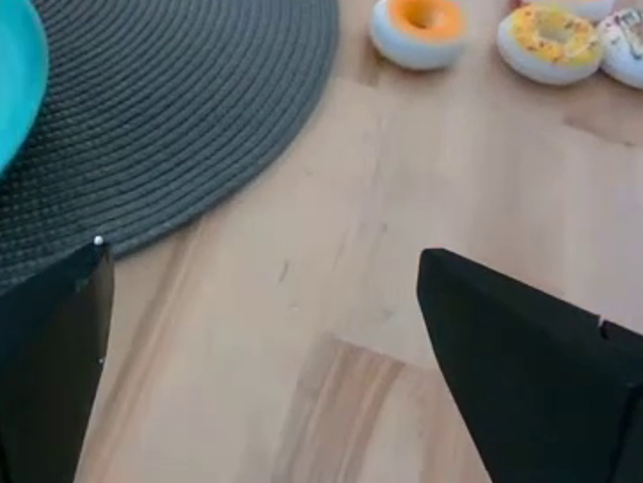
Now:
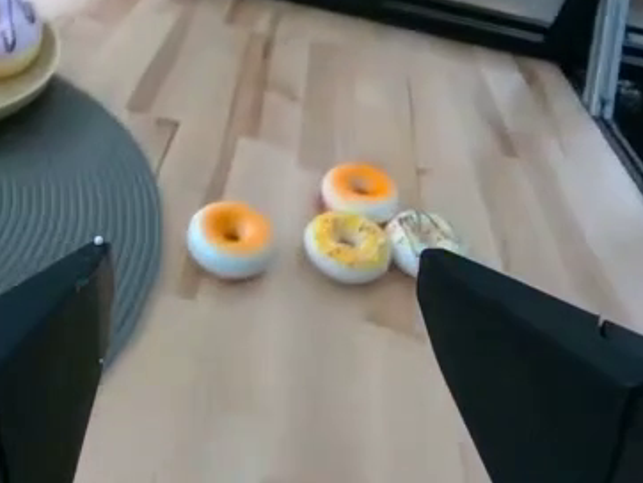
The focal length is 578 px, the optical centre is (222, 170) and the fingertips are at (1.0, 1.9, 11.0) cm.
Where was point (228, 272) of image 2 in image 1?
[412, 62]
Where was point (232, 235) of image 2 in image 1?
[420, 22]
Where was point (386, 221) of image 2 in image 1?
[599, 19]
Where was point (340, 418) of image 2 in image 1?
[534, 214]
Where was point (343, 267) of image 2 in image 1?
[544, 65]
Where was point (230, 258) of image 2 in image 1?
[415, 46]
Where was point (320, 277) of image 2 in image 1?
[515, 75]
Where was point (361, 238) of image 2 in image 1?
[567, 36]
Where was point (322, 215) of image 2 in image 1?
[523, 8]
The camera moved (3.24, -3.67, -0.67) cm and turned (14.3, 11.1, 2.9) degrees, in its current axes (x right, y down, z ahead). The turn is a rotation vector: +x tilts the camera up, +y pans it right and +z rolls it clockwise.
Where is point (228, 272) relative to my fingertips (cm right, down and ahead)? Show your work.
Same point in image 1: (412, 62)
Lens distortion: small
With the camera's turn undone = (412, 62) rotated by (-14.3, -11.1, -2.9) degrees = (290, 203)
Disparity in y = 203 - 272 = -69 px
Pixels from centre = 203 - 170 = 33 px
Depth = (focal length · move down - pixels from centre · move ahead) / disparity = (578 · (-3.67) - 33 · (-0.67)) / (-69) = (-2121.26 - (-22.11)) / (-69) = -2099.15 / (-69) = 30.4 cm
Right of the camera = (x - centre x) · depth / focal length = (228 - 222) · 30.4 / 578 = 0.3 cm
Down from the camera = (y - centre y) · depth / focal length = (272 - 170) · 30.4 / 578 = 5.4 cm
From the fingertips = (right, down, depth) - fingertips = (0.3, 5.4, 30.4) - (1.0, 1.9, 11.0) = (-0.7, 3.5, 19.4) cm
Would the fingertips close on that exact spot? no
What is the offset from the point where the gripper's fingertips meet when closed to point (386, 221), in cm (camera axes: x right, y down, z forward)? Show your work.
Same point in image 1: (599, 19)
Lens distortion: small
With the camera's turn undone = (599, 19) rotated by (-14.3, -11.1, -2.9) degrees = (443, 160)
Disparity in y = 160 - 221 = -61 px
Pixels from centre = 160 - 170 = -10 px
Depth = (focal length · move down - pixels from centre · move ahead) / disparity = (578 · (-3.67) - (-10) · (-0.67)) / (-61) = (-2121.26 - 6.7) / (-61) = -2127.96 / (-61) = 34.9 cm
Right of the camera = (x - centre x) · depth / focal length = (386 - 222) · 34.9 / 578 = 9.9 cm
Down from the camera = (y - centre y) · depth / focal length = (221 - 170) · 34.9 / 578 = 3.1 cm
From the fingertips = (right, down, depth) - fingertips = (9.9, 3.1, 34.9) - (1.0, 1.9, 11.0) = (8.9, 1.2, 23.9) cm
Would the fingertips close on that exact spot? no
